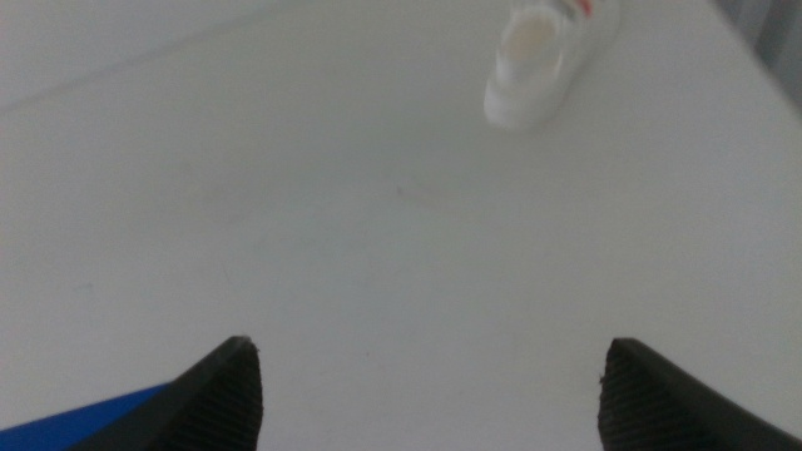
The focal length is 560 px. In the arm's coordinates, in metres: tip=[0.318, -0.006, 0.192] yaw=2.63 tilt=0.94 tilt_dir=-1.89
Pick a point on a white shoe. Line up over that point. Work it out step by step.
White shoe: pixel (558, 30)
Going straight down, the gripper lands: below the picture
Error right in the picture ≈ 0.057 m
Error up in the picture ≈ 0.249 m
Picture right, in the arm's axes = (cos(yaw), sin(yaw)) = (cos(2.63), sin(2.63)) = (-0.872, 0.490)
Picture up, in the arm's axes = (-sin(yaw), cos(yaw)) = (-0.490, -0.872)
Move = error right × picture right + error up × picture up = 0.057 × (-0.872, 0.490) + 0.249 × (-0.490, -0.872) = (-0.172, -0.189) m
Goal = tip + move = (0.318, -0.006) + (-0.172, -0.189) = (0.146, -0.195) m
Length of the move = √((-0.172)² + (-0.189)²) = 0.256 m
Lined up before the move (within 0.02 m)? 0.256 ≥ 0.02, so no
